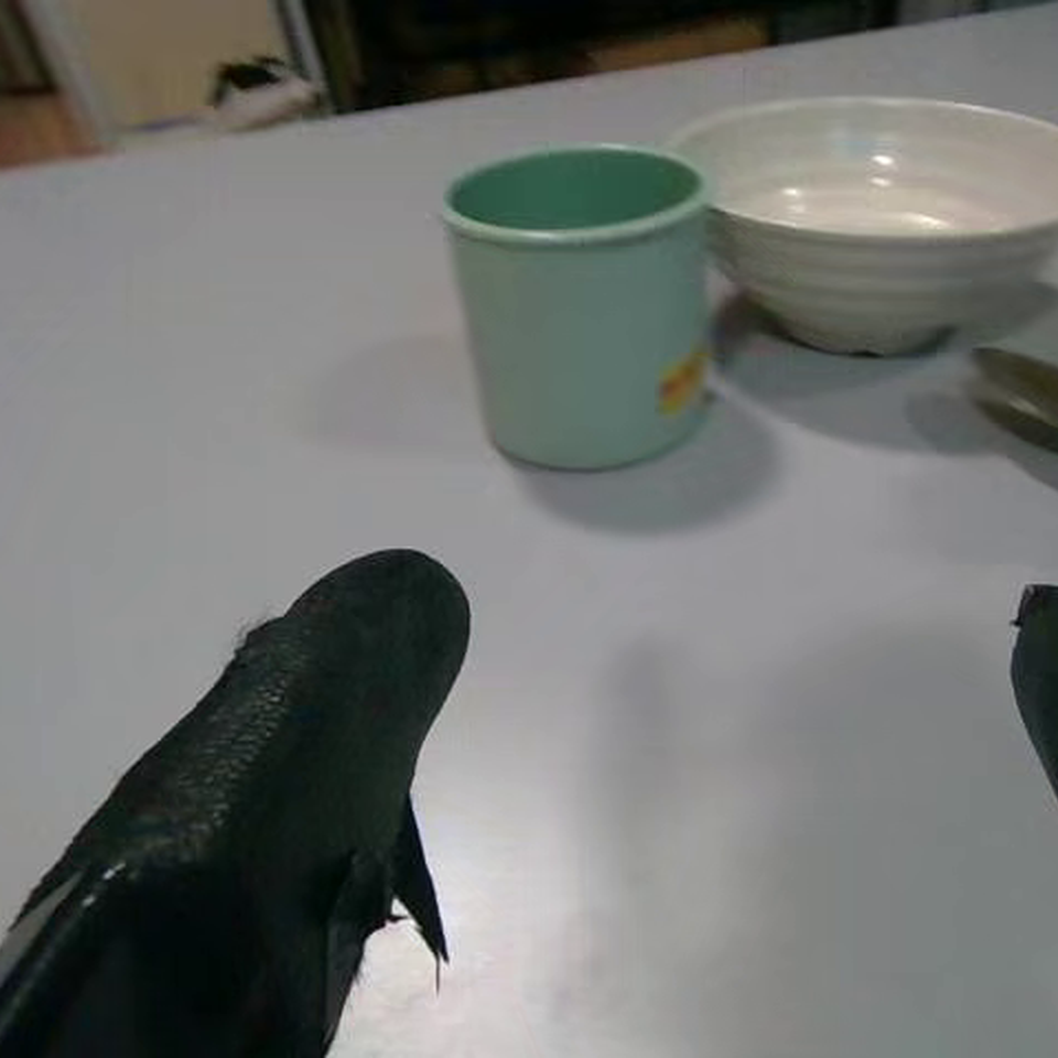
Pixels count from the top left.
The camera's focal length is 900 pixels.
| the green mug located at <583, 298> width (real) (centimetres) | 8.1 |
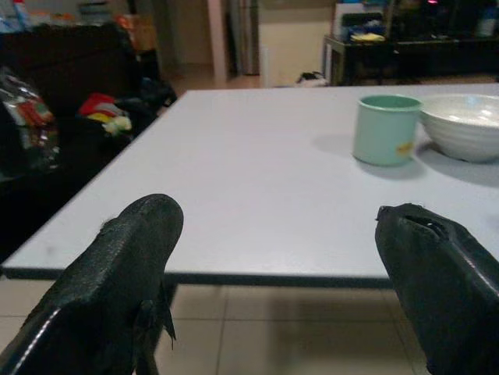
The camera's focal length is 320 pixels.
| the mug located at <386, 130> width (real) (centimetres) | 7.5 |
